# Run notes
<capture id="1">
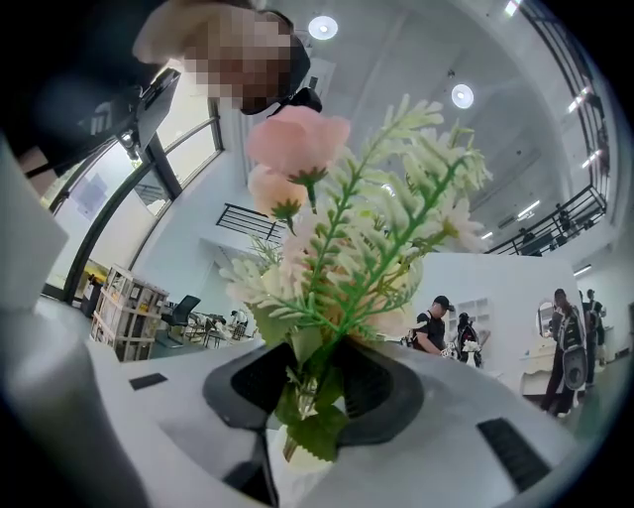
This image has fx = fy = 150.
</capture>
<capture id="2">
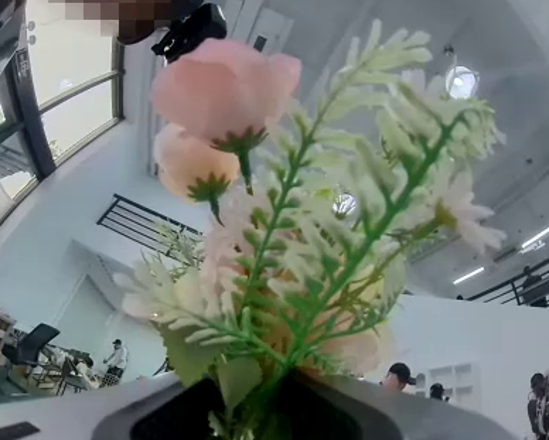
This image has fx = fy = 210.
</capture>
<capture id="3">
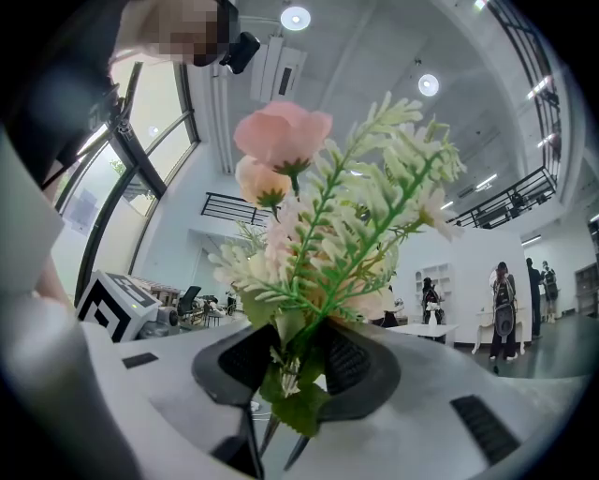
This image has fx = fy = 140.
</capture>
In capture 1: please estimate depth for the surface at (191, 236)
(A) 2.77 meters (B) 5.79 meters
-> (A) 2.77 meters
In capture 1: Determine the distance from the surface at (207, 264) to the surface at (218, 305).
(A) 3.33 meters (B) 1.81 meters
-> (B) 1.81 meters
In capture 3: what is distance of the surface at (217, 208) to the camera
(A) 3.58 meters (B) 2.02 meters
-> (A) 3.58 meters
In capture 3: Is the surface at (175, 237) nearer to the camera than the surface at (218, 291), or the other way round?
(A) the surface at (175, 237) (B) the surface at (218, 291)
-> (A) the surface at (175, 237)
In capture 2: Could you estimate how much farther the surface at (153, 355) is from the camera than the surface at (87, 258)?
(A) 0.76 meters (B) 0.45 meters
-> (A) 0.76 meters
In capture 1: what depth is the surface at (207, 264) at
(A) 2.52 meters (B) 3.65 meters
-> (B) 3.65 meters
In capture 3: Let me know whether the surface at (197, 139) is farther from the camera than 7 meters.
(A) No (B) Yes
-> (A) No
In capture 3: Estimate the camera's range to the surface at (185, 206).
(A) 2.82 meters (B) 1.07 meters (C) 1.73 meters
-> (A) 2.82 meters
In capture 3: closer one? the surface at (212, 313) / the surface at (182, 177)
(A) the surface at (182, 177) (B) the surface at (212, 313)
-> (A) the surface at (182, 177)
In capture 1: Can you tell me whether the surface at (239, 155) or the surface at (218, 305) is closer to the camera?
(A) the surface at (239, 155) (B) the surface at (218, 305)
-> (A) the surface at (239, 155)
